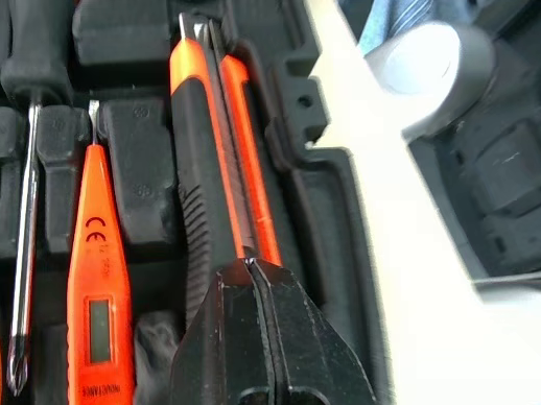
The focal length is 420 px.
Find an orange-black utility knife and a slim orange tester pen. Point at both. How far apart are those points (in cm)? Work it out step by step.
Orange-black utility knife: at (216, 156), depth: about 12.4 cm
Slim orange tester pen: at (95, 344), depth: about 10.9 cm
Difference across the image: about 6.2 cm
Depth difference = 12.4 - 10.9 = 1.5 cm
Distance = sqrt(difference across the image^2 + depth difference^2) = sqrt(6.2^2 + 1.5^2) = 6.4 cm
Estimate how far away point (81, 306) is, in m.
0.112
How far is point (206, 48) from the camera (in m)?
0.145
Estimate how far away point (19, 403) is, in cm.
11.3
